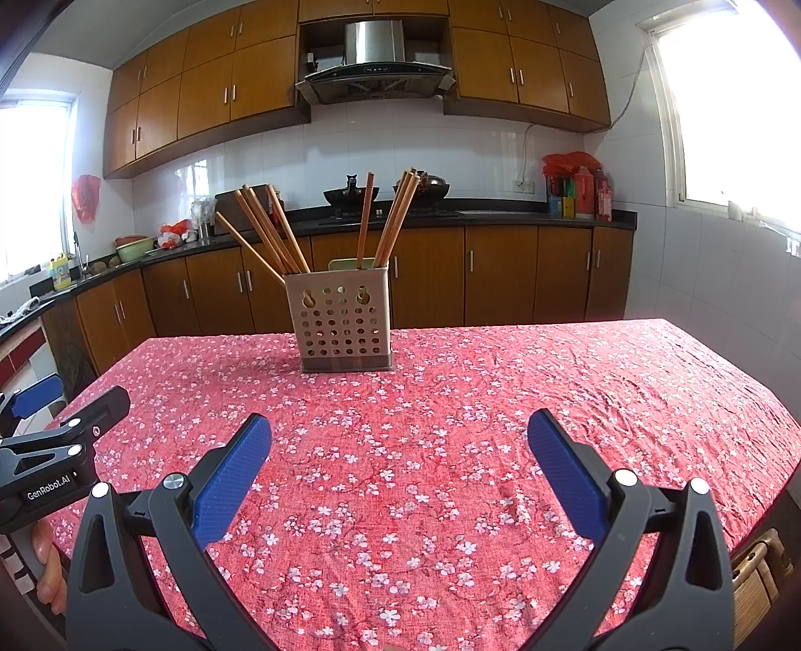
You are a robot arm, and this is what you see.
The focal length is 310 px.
the beige perforated utensil holder width (real): 0.128 m
camera range to the cloth at pixel (401, 514): 0.209 m
estimated depth of the range hood: 1.195 m
